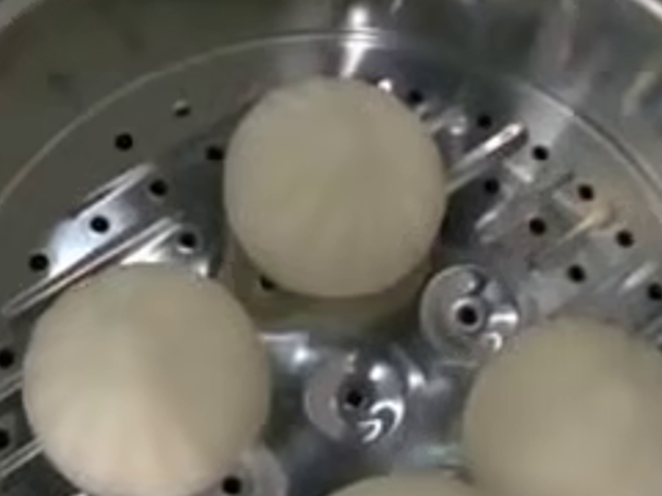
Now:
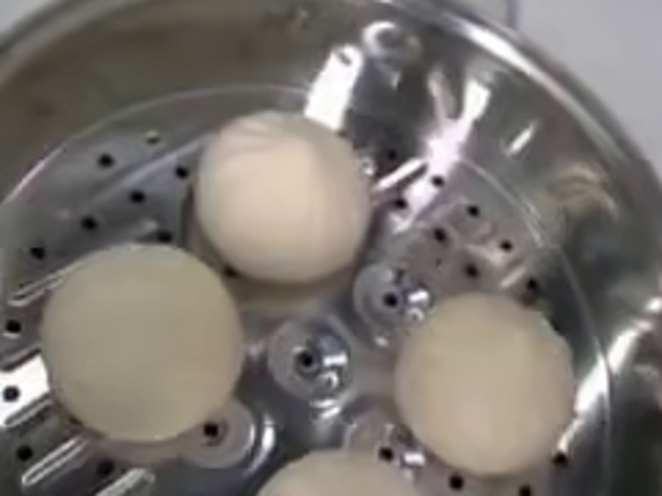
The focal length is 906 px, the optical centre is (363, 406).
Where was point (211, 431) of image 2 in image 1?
[231, 488]
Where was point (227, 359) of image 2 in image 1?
[248, 402]
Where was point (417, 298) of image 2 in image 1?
[499, 319]
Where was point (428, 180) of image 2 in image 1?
[528, 152]
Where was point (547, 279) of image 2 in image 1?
out of view
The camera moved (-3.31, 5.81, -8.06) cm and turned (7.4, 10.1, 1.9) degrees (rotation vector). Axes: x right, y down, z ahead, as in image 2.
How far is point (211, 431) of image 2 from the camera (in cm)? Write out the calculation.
In image 1: (231, 488)
Lens distortion: small
Corrected for the turn = (231, 488) rotated by (-7.4, -10.1, -1.9) degrees = (62, 622)
Shift in y = 622 − 431 = 191 px
Pixels from centre = 622 − 406 = 216 px
Depth = (focal length × move down − pixels from centre × move ahead) ÷ shift = (906 × 5.81 − 216 × (-8.06)) ÷ 191 = (5263.86 − (-1740.96)) ÷ 191 = 7004.82 ÷ 191 = 36.7 cm
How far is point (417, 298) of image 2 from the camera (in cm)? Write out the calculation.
In image 1: (499, 319)
Lens distortion: small
Corrected for the turn = (499, 319) rotated by (-7.4, -10.1, -1.9) degrees = (337, 435)
Shift in y = 435 − 298 = 137 px
Pixels from centre = 435 − 406 = 29 px
Depth = (focal length × move down − pixels from centre × move ahead) ÷ shift = (906 × 5.81 − 29 × (-8.06)) ÷ 137 = (5263.86 − (-233.74)) ÷ 137 = 5497.6 ÷ 137 = 40.1 cm
